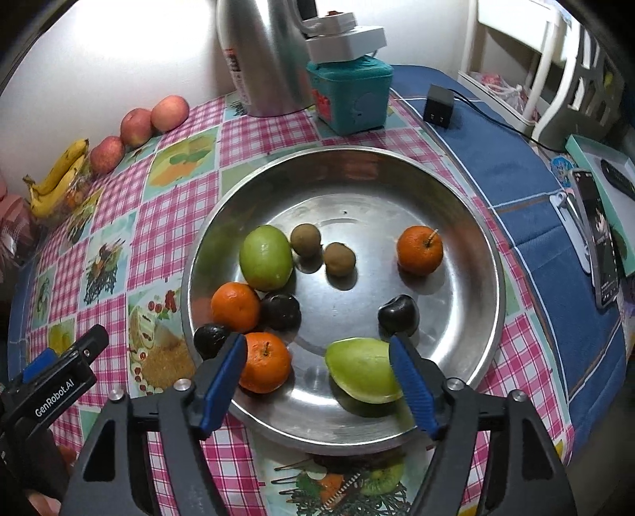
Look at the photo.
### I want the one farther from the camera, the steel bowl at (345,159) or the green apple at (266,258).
the steel bowl

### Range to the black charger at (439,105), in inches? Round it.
9 in

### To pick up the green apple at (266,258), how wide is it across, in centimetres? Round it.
4 cm

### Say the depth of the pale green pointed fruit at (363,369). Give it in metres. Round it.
0.12 m

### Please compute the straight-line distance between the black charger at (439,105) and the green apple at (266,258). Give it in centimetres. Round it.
28 cm

